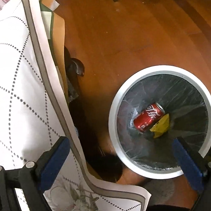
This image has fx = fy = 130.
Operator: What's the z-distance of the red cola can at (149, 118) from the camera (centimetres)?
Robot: 42.2 centimetres
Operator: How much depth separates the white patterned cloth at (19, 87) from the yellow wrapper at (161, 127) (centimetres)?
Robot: 28.8 centimetres
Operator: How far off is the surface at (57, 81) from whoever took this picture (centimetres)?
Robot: 21.9 centimetres
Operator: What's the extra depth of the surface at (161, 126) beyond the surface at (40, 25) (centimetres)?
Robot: 21.8 centimetres
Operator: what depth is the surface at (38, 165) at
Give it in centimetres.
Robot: 7.1 centimetres
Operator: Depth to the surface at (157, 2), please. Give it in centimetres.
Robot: 58.9 centimetres
